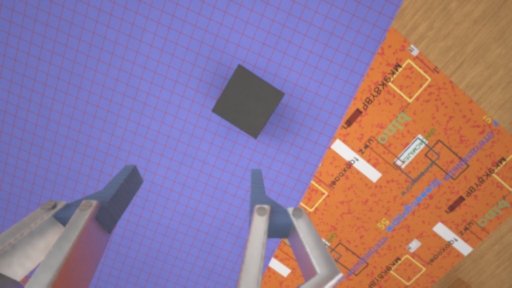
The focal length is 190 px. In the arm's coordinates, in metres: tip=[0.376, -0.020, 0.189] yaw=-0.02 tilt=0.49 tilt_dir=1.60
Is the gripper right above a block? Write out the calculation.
Block: at (247, 102)
Going straight down, the gripper lands at: (230, 140)
Gap right in the image ≈ 0.023 m
Gap up in the image ≈ 0.045 m
Image right, in the arm's axes = (cos(yaw), sin(yaw)) = (cos(-0.02), sin(-0.02)) = (1.000, -0.020)
Image up, in the arm's axes = (-sin(yaw), cos(yaw)) = (0.020, 1.000)
Move = gap right × image right + gap up × image up = 0.023 × (1.000, -0.020) + 0.045 × (0.020, 1.000) = (0.024, 0.045) m
Goal = tip + move = (0.376, -0.020) + (0.024, 0.045) = (0.400, 0.025) m
Distance to move = √(0.024² + 0.045²) = 0.051 m
Lined up (within 0.02 m)? 0.051 ≥ 0.02, so no
